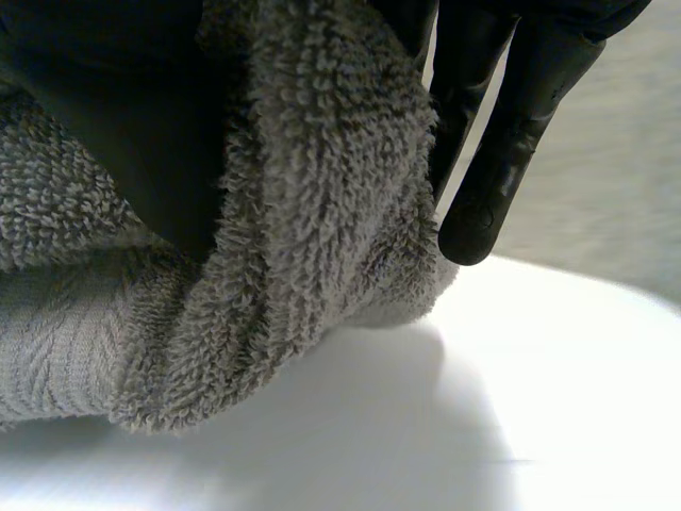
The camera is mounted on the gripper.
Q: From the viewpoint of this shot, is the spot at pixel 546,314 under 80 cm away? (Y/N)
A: Y
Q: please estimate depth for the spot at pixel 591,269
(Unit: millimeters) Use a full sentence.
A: Along the camera's viewing axis, the spot at pixel 591,269 is 515 mm out.
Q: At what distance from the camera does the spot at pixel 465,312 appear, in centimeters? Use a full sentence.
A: The z-distance from the camera to the spot at pixel 465,312 is 29.7 cm.
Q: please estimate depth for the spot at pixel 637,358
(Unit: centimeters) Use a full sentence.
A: From the lens, the spot at pixel 637,358 is about 28.4 cm away.
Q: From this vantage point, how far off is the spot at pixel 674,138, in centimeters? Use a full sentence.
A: Looking through the camera, the spot at pixel 674,138 is about 46.2 cm away.
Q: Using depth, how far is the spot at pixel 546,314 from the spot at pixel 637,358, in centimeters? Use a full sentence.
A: Measured point to point, the spot at pixel 546,314 and the spot at pixel 637,358 are 6.5 cm apart.
